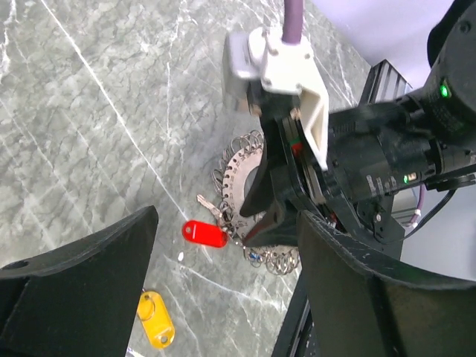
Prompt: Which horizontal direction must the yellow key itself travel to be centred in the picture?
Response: right

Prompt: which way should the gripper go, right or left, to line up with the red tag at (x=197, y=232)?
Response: left

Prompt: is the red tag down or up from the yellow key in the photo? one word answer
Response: up

